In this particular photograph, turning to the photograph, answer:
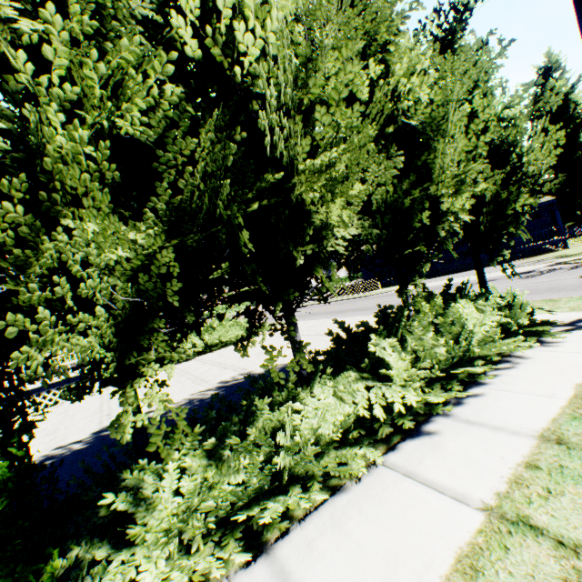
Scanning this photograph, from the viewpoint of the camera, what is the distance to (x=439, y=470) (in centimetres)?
291

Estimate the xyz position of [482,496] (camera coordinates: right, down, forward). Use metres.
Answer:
(1.64, 1.76, 2.49)

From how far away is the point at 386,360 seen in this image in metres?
4.15

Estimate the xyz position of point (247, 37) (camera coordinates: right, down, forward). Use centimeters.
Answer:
(-40, -236, 271)

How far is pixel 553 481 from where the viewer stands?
8.06 ft

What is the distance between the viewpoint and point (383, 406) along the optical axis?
3.90 meters

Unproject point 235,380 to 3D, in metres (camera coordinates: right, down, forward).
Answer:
(-1.63, 2.65, 8.62)

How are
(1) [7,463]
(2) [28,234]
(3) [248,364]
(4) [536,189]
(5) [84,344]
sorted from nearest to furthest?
(5) [84,344], (2) [28,234], (1) [7,463], (4) [536,189], (3) [248,364]

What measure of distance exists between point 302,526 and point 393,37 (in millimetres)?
6447

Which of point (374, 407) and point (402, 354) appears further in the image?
point (402, 354)

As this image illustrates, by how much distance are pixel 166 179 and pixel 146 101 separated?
2.13 feet

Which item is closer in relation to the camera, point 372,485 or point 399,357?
point 372,485

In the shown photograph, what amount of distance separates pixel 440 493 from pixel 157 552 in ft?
8.08

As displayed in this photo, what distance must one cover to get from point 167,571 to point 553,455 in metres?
3.53

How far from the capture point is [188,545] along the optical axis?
251cm

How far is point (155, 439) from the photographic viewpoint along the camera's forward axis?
80.3 inches

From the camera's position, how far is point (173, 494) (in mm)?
2670

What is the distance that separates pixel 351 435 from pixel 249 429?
1484 mm

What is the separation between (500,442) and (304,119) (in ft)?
14.3

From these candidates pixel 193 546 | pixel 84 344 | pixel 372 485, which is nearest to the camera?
pixel 84 344

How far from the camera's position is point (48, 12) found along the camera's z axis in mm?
1879

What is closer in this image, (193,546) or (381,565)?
(381,565)

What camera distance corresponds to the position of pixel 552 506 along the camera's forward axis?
7.36ft
